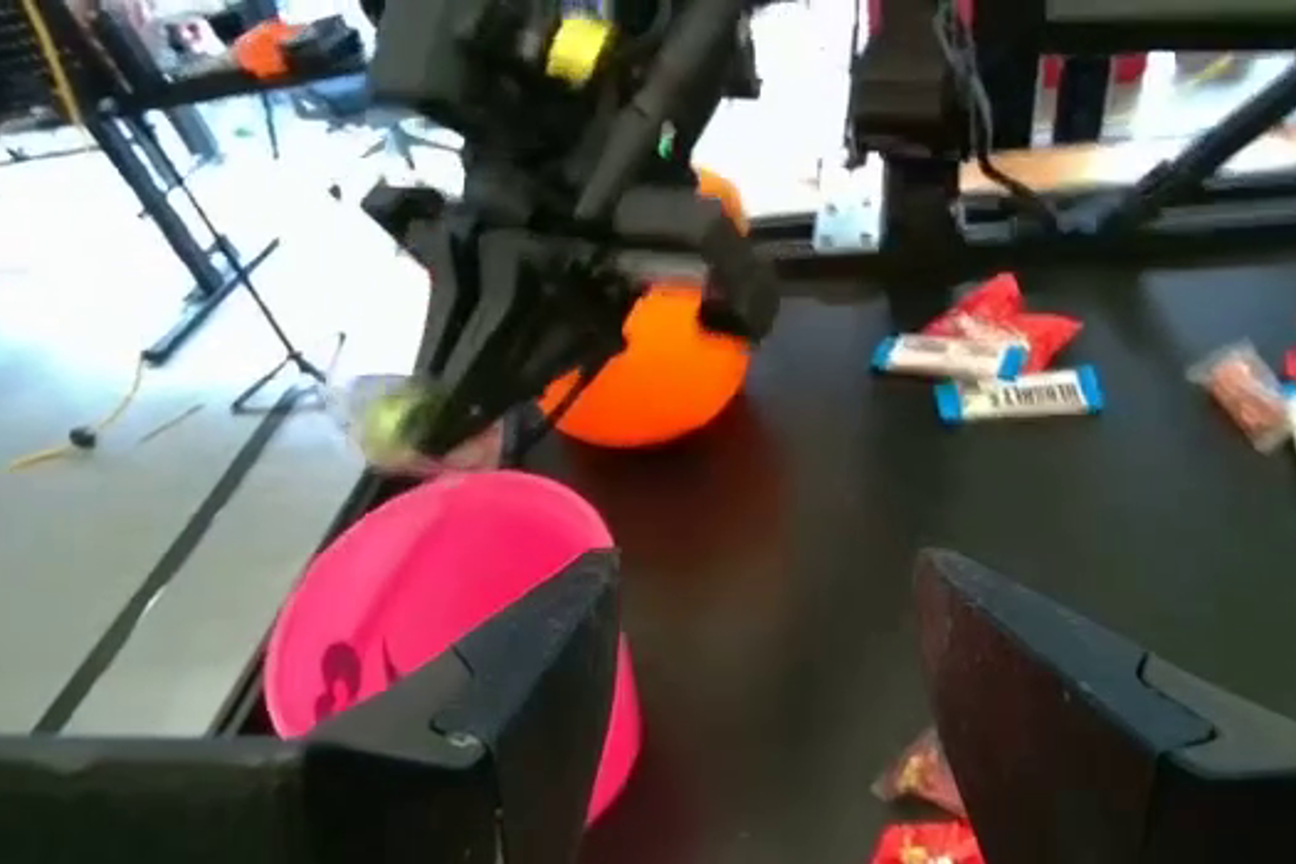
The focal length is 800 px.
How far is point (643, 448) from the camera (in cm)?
53.6
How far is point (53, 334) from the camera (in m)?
2.84
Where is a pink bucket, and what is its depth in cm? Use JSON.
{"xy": [440, 559], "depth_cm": 39.1}
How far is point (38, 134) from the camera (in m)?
1.96
